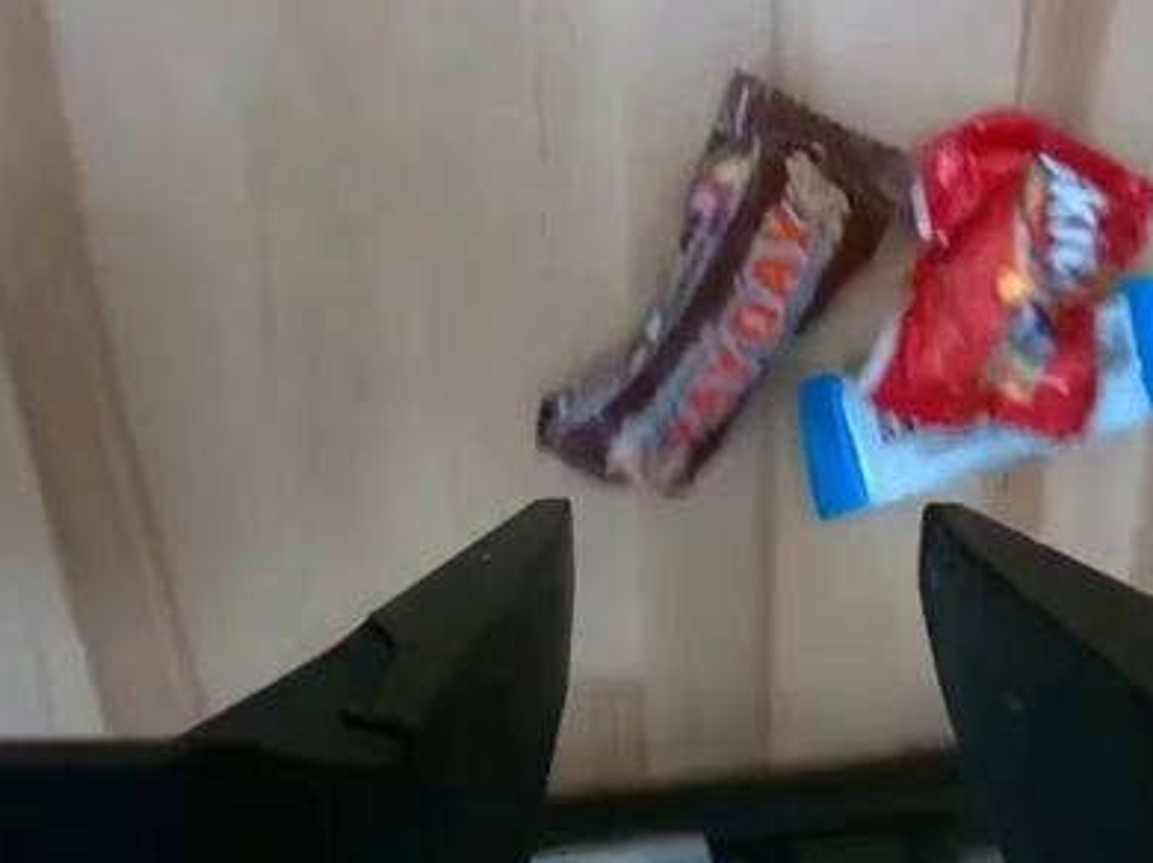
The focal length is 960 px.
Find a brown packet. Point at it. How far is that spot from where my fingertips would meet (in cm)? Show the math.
Where the fingertips would meet: pixel (753, 543), depth ≈ 11.0 cm
Brown packet: pixel (796, 190), depth ≈ 19.0 cm
Forward = object depth - fingertip depth = 19.0 - 11.0 = 8.0 cm
Right of the fingertips ≈ 1.6 cm
Down from the fingertips ≈ -5.6 cm
Total distance = sqrt(forward^2 + right^2 + down^2) = sqrt(8.0^2 + 1.6^2 + (-5.6)^2) = 9.9 cm
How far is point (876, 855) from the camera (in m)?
0.231
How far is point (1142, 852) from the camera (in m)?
0.066
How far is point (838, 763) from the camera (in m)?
0.262
